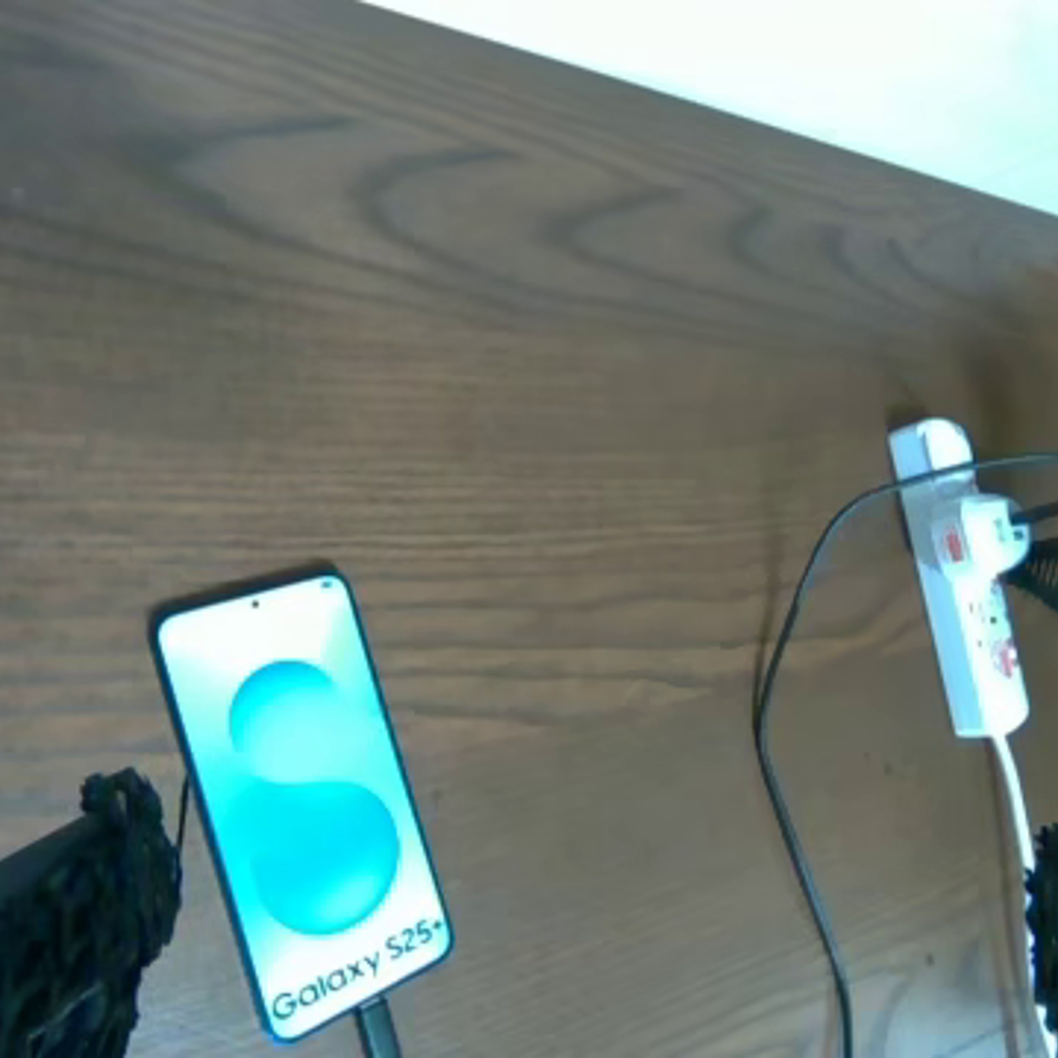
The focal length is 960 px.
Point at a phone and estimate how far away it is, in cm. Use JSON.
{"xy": [260, 645], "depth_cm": 35.2}
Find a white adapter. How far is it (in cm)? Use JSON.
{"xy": [971, 542], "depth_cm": 57.4}
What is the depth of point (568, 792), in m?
0.428
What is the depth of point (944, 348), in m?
0.701
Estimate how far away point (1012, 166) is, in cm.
75.4
